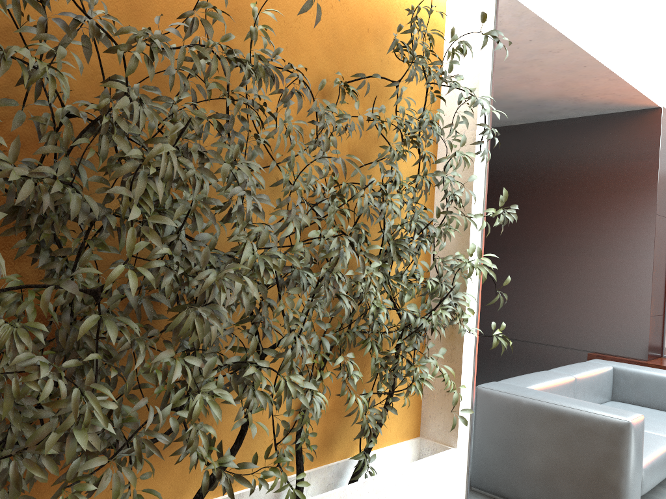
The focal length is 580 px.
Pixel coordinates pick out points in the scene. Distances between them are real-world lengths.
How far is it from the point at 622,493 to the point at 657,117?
385cm

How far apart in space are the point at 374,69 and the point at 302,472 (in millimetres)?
1964

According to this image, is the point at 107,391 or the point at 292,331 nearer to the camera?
the point at 107,391

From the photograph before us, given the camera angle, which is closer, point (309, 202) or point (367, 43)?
point (309, 202)

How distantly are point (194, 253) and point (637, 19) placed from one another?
4708mm

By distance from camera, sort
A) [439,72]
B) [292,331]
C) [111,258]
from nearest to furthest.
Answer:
[111,258], [292,331], [439,72]

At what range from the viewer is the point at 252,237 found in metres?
2.09

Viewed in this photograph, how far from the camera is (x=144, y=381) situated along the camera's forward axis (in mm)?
2103

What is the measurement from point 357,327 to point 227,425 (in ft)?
2.58

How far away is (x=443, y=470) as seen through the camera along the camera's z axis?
3.06 metres

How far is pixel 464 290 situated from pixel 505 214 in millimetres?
471

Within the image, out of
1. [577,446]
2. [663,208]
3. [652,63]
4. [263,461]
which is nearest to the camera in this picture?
[263,461]

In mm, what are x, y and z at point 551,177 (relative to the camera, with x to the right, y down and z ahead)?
(2326, -766, 6147)

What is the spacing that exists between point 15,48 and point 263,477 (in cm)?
165

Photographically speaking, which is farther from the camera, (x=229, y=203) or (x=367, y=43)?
(x=367, y=43)

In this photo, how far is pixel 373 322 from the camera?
8.86 feet

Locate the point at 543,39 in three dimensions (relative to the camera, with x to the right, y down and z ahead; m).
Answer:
(1.46, -1.46, 4.00)

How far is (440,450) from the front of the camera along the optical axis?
320 centimetres

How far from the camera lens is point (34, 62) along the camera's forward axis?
148cm

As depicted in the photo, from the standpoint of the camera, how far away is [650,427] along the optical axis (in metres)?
3.88

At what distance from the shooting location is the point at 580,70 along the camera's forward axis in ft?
15.0

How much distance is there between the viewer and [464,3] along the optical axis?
3265 mm

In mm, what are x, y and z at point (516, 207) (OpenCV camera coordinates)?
(967, -221, 3037)
